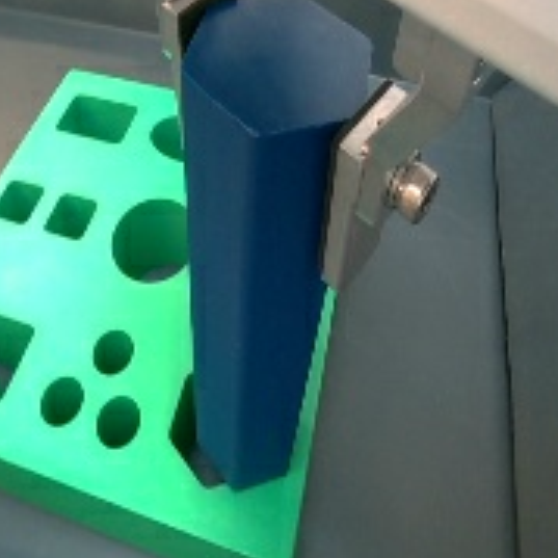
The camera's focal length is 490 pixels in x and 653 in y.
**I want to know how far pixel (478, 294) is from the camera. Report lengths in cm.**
34.9

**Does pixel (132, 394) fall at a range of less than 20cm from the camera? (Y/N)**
N

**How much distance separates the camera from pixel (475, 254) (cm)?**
36.7

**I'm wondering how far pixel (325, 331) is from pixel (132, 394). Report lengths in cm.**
10.5

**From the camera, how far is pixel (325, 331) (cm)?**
26.8

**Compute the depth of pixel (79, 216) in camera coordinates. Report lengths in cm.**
32.0

